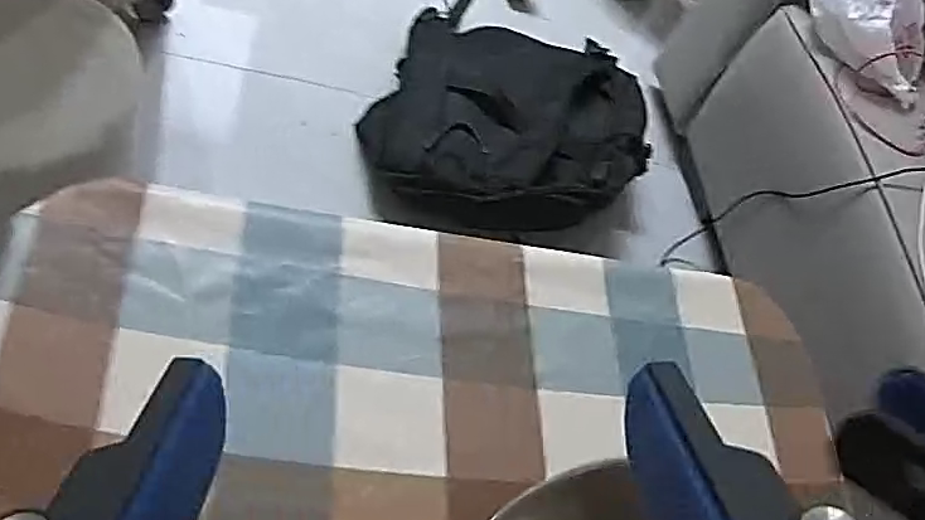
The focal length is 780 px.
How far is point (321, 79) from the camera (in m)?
1.094
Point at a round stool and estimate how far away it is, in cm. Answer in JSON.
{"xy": [13, 92], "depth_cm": 67.1}
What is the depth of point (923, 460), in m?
0.144
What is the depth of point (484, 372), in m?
0.462
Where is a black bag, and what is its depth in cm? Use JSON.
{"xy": [502, 131], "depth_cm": 101.6}
